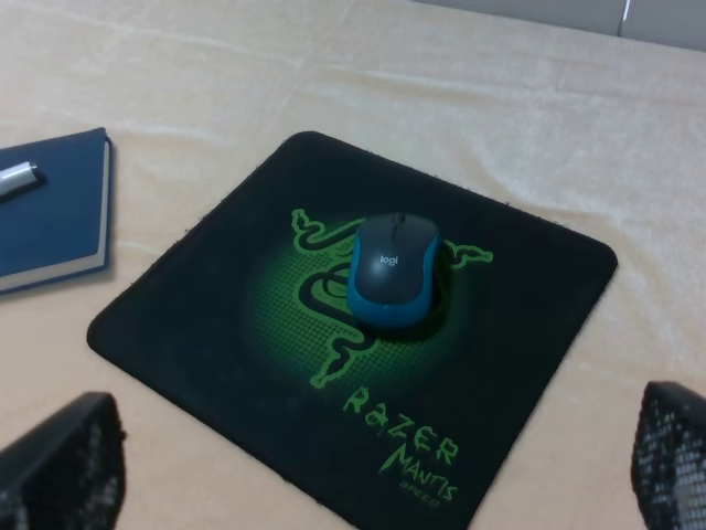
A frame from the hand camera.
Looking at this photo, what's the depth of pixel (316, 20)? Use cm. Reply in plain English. Pixel (316, 20) sits 66.6 centimeters from the camera.
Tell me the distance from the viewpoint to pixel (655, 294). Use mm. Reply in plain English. The camera sees pixel (655, 294) at a depth of 435 millimeters.
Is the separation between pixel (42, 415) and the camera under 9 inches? no
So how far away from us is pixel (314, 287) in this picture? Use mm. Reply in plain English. The estimated depth of pixel (314, 287) from the camera is 456 millimeters.
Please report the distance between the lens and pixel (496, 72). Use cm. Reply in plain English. Looking through the camera, pixel (496, 72) is about 59.2 centimeters away.
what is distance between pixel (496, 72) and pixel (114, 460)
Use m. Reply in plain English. The distance from pixel (496, 72) to pixel (114, 460) is 0.546 meters.
